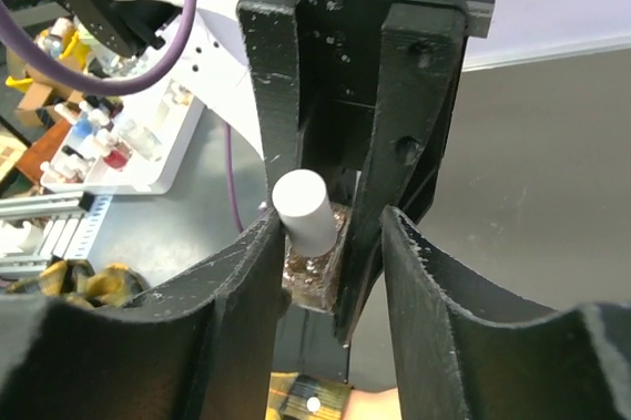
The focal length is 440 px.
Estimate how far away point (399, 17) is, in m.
0.126
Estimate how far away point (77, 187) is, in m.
0.769
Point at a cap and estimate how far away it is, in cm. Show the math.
Location: (302, 210)
Edge pixels: (281, 221), (331, 205)
Size in the image = sqrt((331 - 281)^2 + (221 - 205)^2) = 52 px
Physical size ≈ 1.6 cm
Depth = focal length * physical size / size in the image = 440 * 1.6 / 52 = 13.5 cm
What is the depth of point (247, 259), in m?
0.097
